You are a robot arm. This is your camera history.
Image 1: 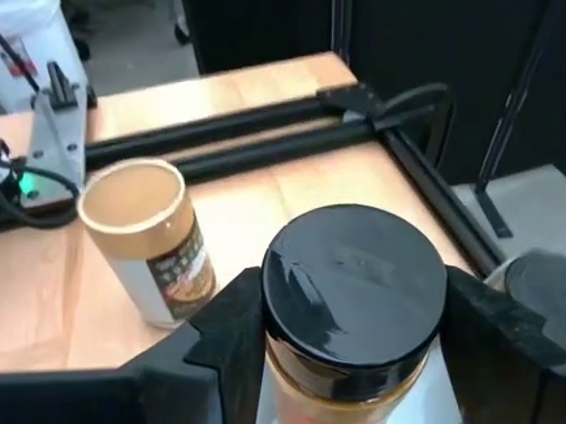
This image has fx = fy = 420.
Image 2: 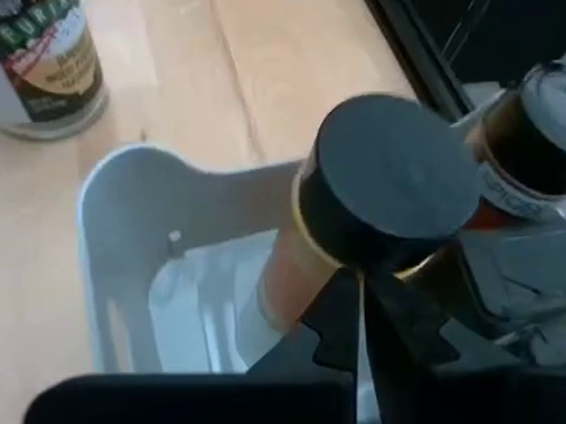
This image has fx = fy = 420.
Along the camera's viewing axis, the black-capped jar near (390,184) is 9.7 centimetres out.
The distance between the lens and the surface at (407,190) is 9.8 centimetres.
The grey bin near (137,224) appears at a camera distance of 15.8 centimetres.
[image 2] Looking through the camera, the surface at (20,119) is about 20.5 centimetres away.
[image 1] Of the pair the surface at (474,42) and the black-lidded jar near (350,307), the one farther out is the surface at (474,42).
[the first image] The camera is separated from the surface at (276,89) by 50.7 centimetres.
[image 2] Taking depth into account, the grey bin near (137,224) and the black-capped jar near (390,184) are 9.9 centimetres apart.
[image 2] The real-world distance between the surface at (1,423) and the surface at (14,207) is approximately 9.2 centimetres.
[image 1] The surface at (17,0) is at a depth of 155.2 centimetres.
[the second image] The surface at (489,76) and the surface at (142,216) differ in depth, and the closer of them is the surface at (142,216).
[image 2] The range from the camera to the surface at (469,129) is 18.1 centimetres.
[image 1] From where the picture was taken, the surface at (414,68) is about 112.5 centimetres away.
